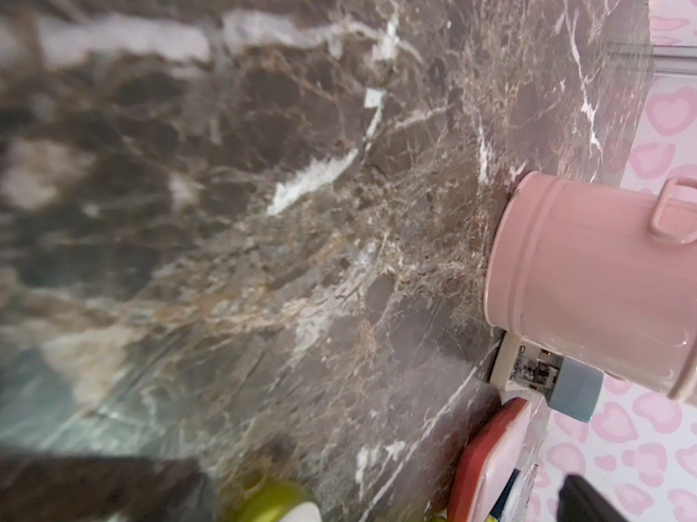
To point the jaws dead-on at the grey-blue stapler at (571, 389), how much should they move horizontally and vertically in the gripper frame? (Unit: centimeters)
right 12.0 cm, down 10.4 cm
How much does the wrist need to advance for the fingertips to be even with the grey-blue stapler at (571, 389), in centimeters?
about 14.2 cm
